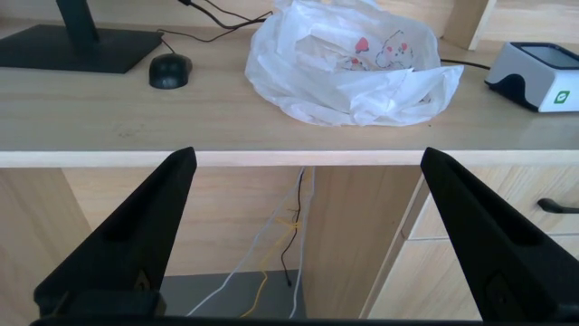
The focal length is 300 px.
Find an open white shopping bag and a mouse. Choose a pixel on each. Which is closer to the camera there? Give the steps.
Open white shopping bag: at (348, 59), depth: about 51.6 cm
Mouse: at (169, 70), depth: about 39.8 cm
Depths: 39.8 < 51.6
Closer to the camera: mouse
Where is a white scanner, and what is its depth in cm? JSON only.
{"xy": [543, 77], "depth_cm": 39.1}
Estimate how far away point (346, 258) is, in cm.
63.2
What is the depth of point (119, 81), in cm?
41.1
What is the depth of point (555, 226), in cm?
42.7
